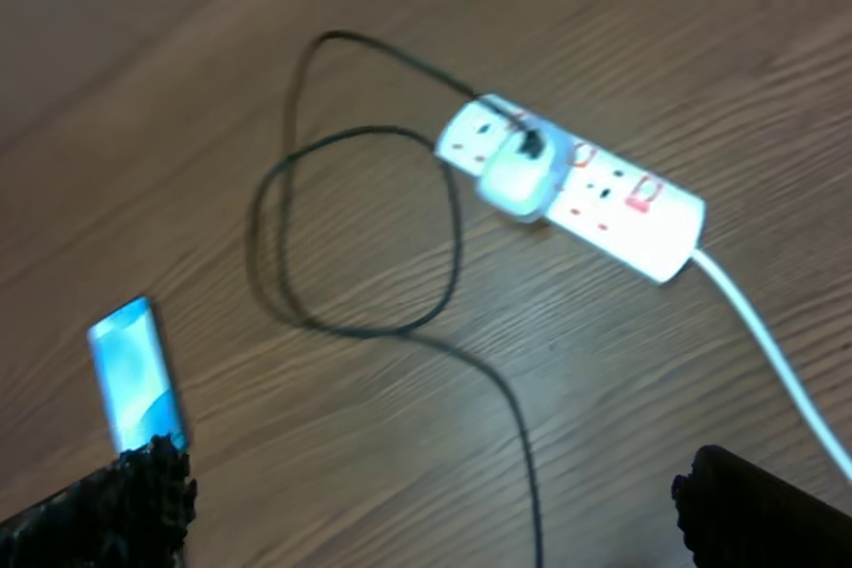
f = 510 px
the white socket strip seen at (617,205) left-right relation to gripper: Right
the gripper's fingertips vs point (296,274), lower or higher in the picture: Lower
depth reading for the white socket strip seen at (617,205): 37 centimetres
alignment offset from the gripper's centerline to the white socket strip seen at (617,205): 12 centimetres to the right; 3 centimetres down
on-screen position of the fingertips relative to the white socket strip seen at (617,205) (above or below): Below
